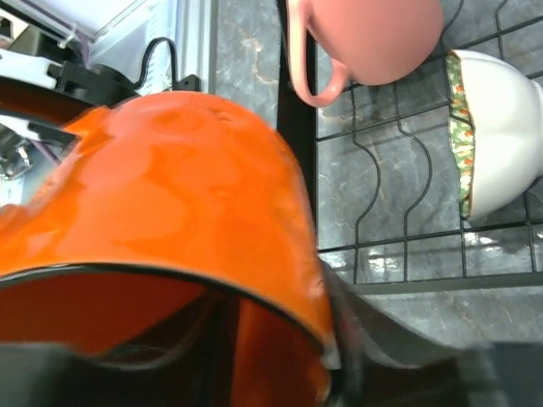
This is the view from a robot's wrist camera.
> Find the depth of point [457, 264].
About 0.258 meters
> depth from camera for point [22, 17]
About 0.639 meters
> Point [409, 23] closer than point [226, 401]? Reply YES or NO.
NO
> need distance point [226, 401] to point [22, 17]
About 0.739 meters
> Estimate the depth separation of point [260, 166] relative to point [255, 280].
About 0.036 meters
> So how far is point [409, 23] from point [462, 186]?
About 0.111 meters
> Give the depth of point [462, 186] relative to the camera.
About 0.264 meters
